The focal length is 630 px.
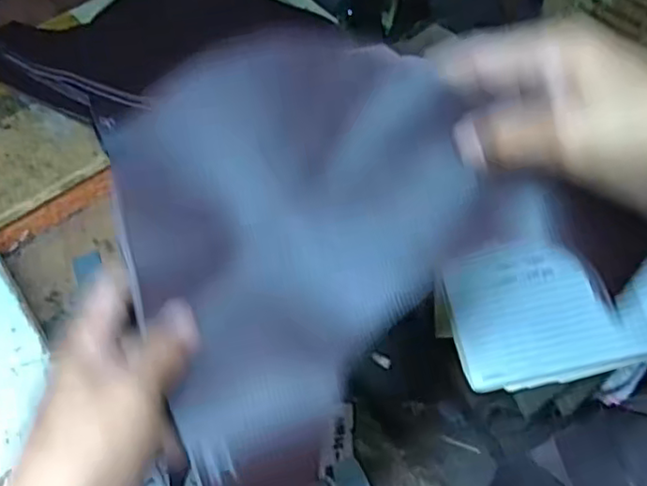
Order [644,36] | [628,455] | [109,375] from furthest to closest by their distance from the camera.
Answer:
[644,36] > [628,455] > [109,375]

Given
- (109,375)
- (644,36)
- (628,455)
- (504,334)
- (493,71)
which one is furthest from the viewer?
(644,36)

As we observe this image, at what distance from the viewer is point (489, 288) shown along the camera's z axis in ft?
1.510

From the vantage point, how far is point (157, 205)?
32.0 centimetres

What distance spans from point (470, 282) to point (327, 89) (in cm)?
19.9

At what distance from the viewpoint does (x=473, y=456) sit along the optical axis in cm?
54.0

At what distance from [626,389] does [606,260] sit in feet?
0.782

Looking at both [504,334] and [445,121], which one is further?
[504,334]

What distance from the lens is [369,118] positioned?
0.336 metres

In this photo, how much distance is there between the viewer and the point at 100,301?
297 millimetres

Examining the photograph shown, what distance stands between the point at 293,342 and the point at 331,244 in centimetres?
5.6

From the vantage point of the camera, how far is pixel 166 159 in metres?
0.325

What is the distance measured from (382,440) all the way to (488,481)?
9.6 centimetres

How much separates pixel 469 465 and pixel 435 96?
0.349 meters

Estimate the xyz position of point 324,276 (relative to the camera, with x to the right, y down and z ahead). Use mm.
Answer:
(1, 18, 339)

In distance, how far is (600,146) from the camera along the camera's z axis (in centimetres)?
26.5

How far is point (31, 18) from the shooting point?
948mm

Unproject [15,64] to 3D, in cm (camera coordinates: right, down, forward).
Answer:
(-38.0, -22.1, 78.9)

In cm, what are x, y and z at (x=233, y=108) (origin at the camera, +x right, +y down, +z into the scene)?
(-4.8, -7.2, 33.8)

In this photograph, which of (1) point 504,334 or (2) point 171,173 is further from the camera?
(1) point 504,334

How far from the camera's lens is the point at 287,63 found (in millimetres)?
341

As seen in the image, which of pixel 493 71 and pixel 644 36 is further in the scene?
pixel 644 36

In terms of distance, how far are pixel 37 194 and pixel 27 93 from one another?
0.522 ft
